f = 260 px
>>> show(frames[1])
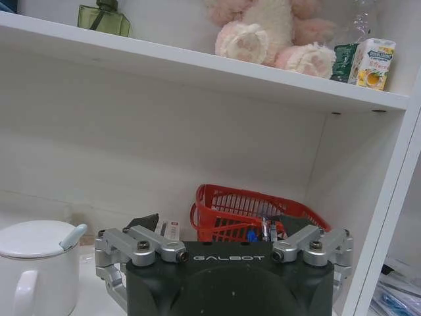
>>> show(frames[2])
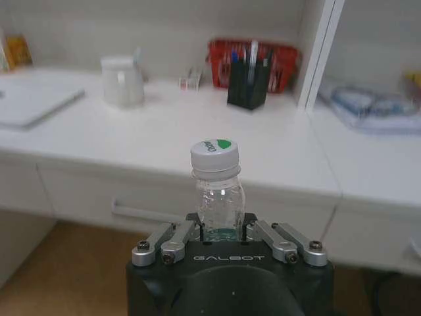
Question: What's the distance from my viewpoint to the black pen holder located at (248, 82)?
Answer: 58.7 cm

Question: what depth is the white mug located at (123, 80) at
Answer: 57.3 cm

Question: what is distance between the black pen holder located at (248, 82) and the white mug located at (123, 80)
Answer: 28.1 cm

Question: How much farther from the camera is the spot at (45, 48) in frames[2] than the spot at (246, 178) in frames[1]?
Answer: 28.8 cm

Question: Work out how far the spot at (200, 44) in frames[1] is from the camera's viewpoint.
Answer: 55.9 cm

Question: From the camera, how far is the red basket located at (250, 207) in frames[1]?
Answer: 60.2 cm

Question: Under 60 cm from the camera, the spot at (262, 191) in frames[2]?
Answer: Yes

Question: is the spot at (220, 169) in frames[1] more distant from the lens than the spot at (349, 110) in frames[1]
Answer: Yes

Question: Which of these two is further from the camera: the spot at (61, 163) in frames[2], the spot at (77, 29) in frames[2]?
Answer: The spot at (77, 29) in frames[2]

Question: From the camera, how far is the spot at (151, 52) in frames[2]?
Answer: 84.1 cm

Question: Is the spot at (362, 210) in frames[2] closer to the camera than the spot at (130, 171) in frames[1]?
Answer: Yes

